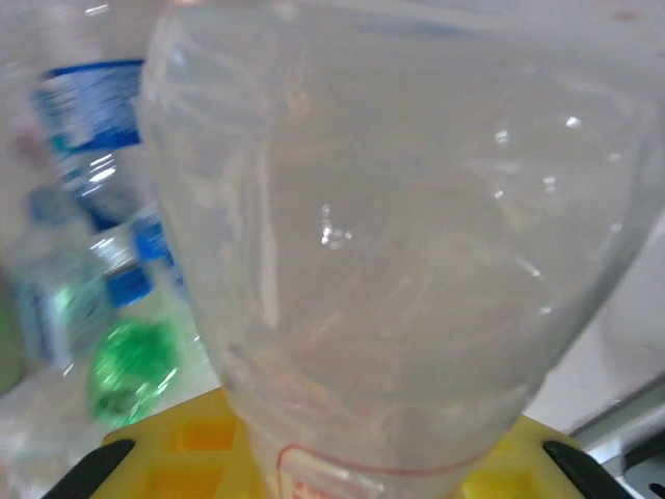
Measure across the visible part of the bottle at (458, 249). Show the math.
Physical span ≈ 22.9 cm
Endpoints: (178, 249), (637, 249)
Span in the image = 637 − 178 = 459 px
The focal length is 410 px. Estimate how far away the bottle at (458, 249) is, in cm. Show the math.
Depth = focal length × physical span / span in the image = 410 × 22.9 / 459 = 20.5 cm
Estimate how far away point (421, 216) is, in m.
0.20
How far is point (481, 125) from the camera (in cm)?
18.1
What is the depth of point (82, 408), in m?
0.47
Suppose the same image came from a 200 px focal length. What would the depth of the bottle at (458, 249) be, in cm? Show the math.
Depth = focal length × physical span / span in the image = 200 × 22.9 / 459 = 10.0 cm
